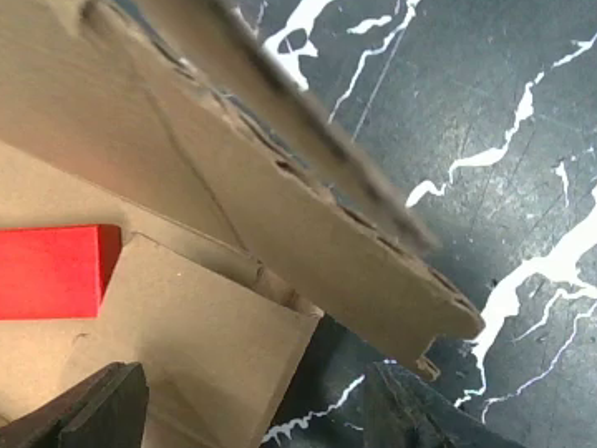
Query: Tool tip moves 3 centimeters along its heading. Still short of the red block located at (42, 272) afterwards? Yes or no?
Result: Yes
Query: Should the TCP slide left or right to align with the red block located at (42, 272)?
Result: Left
